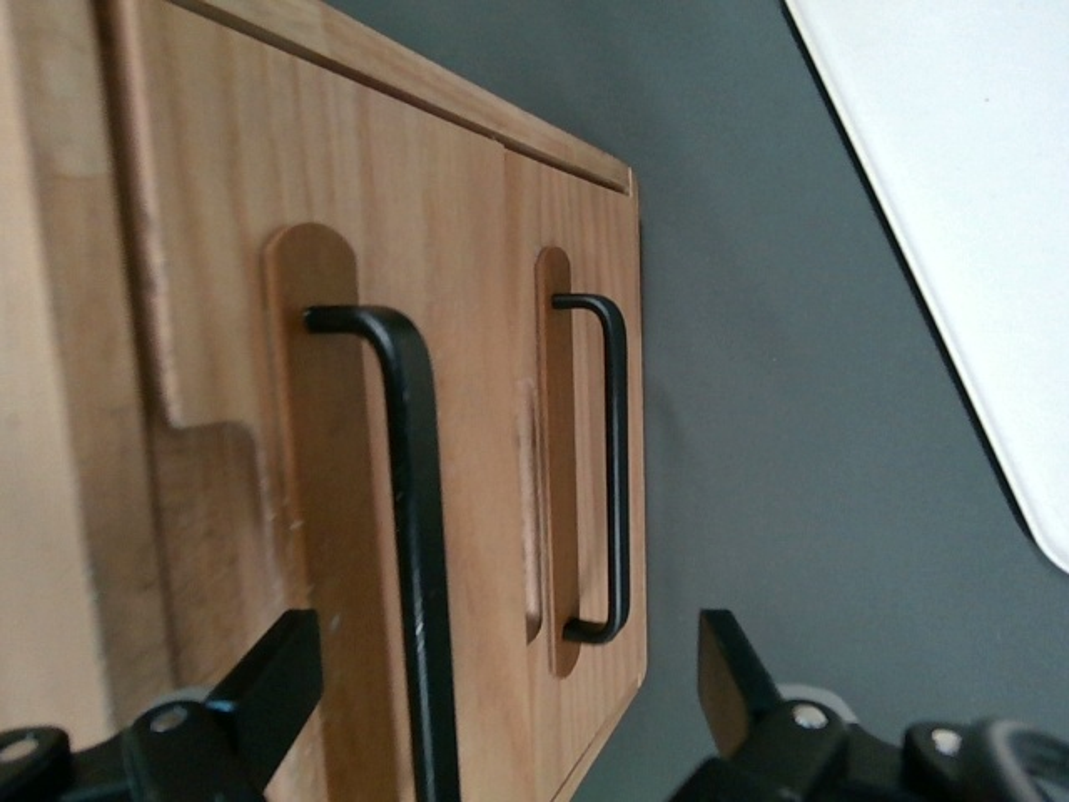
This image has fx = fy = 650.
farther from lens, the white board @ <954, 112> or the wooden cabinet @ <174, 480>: the white board
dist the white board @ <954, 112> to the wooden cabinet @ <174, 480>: 37.7 centimetres
